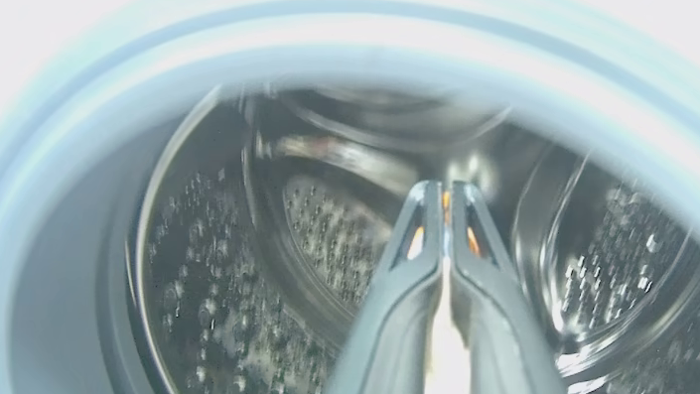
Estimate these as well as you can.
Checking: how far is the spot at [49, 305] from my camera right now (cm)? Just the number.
23.0
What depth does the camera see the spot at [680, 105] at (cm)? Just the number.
9.2
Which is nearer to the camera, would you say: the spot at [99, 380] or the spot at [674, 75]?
spot at [674, 75]
